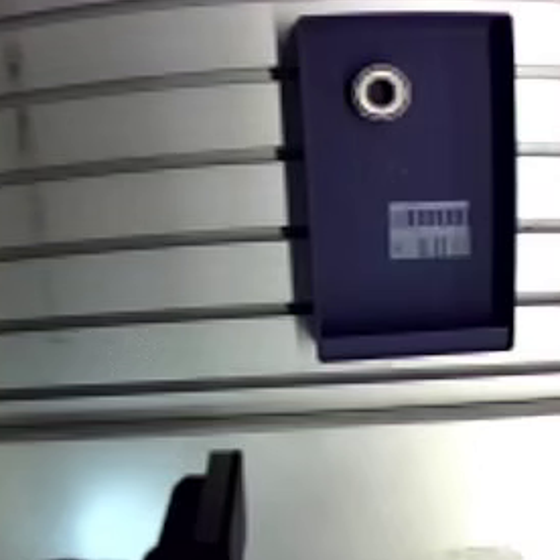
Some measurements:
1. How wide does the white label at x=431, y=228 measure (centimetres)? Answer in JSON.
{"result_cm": 3.6}
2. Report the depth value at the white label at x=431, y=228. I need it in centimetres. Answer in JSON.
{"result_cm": 47.4}
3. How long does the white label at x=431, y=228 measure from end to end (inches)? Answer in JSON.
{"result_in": 2.0}
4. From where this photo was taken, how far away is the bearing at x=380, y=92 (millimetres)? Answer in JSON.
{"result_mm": 438}
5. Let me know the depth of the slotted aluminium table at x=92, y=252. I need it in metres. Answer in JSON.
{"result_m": 0.483}
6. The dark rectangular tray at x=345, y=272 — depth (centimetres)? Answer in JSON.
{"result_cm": 48.4}
